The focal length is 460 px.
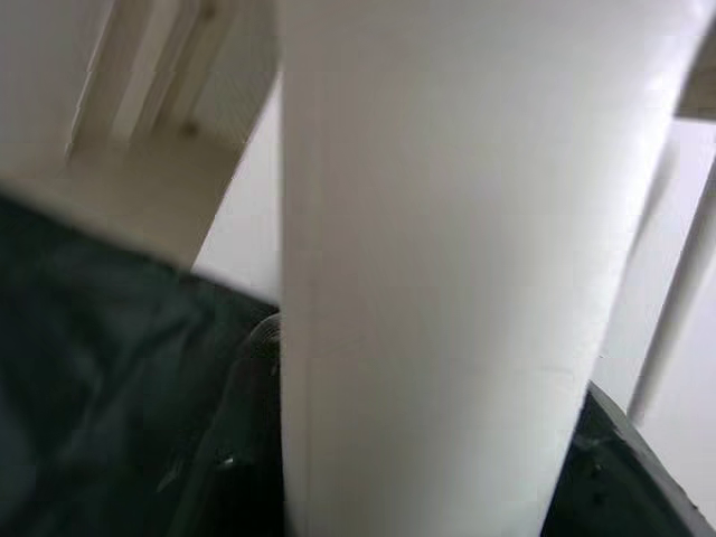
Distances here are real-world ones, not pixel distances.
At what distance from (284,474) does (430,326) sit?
0.028m

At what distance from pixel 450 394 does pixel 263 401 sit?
26mm

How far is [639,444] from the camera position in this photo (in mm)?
61

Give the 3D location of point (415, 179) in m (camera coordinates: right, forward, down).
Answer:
(0.007, 0.057, -0.011)

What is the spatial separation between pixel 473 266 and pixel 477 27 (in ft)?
0.092

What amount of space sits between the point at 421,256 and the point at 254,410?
3.1 cm

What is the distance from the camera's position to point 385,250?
2.39 inches

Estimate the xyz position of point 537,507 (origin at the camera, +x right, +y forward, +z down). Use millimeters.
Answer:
(24, 62, 33)

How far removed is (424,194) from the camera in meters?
0.057

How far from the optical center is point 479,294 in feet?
0.196

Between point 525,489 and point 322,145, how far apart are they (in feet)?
0.175

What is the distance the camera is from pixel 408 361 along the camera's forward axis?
6.3 centimetres

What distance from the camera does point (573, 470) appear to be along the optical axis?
0.205 feet

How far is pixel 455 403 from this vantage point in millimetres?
63

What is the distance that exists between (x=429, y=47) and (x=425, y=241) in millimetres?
23

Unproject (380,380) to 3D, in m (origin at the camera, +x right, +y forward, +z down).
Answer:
(0.002, 0.063, 0.016)

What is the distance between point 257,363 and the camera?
7.0cm

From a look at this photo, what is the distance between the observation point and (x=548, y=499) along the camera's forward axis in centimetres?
6.3
